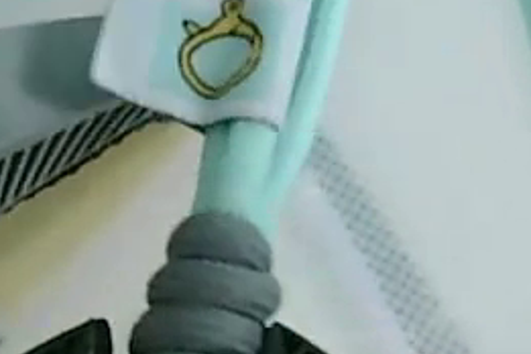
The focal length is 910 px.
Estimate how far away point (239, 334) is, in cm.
13.0
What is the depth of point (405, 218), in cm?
30.7
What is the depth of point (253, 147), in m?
0.140
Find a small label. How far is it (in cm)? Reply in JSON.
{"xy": [204, 29], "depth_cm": 14.3}
